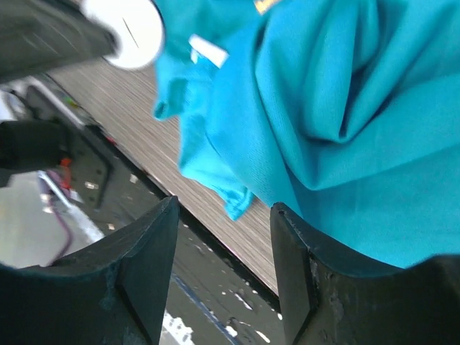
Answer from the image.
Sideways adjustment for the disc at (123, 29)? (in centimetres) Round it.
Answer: My estimate is 5 cm left.
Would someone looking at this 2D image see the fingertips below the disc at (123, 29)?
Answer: Yes.
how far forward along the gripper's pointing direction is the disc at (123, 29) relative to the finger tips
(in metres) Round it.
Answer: 0.08 m or so.
